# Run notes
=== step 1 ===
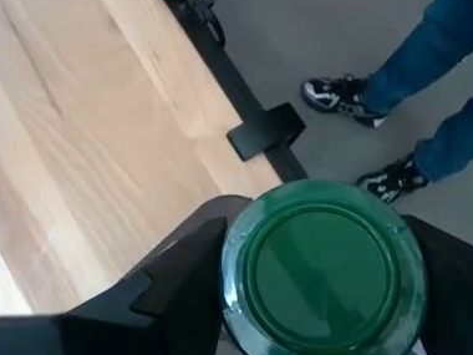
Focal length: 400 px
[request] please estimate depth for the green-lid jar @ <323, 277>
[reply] 3.2 in.
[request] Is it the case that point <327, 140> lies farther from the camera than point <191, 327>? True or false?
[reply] True.
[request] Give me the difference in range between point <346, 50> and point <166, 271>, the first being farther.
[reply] 50.0 in.
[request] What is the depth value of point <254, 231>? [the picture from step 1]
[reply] 3.4 in.
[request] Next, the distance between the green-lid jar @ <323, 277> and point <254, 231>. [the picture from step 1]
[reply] 0.7 in.
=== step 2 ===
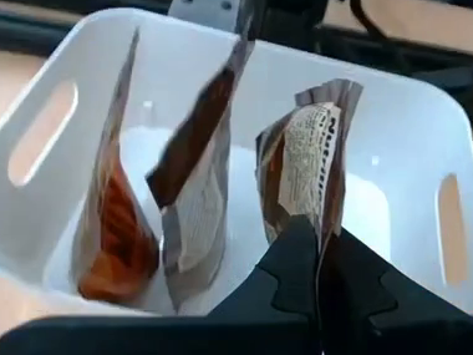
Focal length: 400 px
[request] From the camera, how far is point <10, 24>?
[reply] 11.3 in.
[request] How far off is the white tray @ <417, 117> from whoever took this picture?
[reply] 8.1 in.
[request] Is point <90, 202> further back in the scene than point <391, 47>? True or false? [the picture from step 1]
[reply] False.
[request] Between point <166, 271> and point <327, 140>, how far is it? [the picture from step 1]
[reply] 48.0 in.
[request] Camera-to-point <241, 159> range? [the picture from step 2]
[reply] 10.0 in.
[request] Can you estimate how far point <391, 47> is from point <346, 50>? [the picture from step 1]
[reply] 7.0 in.
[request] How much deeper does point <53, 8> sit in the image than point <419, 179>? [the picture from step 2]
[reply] 4.2 in.
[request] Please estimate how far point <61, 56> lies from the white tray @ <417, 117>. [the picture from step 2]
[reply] 7.0 in.
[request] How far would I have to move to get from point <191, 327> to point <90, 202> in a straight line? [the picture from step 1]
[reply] 8.9 in.
